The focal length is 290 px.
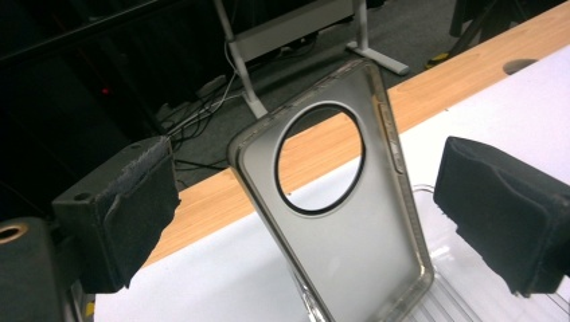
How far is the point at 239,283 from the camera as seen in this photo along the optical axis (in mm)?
244

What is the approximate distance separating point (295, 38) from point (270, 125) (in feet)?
5.494

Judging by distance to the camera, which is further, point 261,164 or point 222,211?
point 222,211

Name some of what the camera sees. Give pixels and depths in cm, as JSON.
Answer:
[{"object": "case", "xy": [350, 247], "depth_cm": 16.1}, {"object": "tray", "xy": [464, 302], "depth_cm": 19.3}]

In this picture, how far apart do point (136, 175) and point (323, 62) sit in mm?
1914

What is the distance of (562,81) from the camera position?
0.317 meters

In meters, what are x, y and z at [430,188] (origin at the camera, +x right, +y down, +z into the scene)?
(0.131, 0.024, 0.261)

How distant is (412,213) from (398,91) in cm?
27.4

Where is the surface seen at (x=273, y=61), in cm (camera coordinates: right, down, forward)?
(-7.7, -70.2, 203.3)

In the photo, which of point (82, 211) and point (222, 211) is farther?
point (222, 211)

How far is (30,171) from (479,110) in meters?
1.271

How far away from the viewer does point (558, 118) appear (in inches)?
11.12

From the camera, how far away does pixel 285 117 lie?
0.116 m

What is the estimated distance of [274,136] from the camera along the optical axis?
11.6 centimetres

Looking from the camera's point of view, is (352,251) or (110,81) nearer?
(352,251)

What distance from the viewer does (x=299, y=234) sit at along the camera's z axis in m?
0.139

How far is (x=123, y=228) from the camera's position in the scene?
6.9 centimetres

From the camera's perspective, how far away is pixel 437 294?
199 millimetres
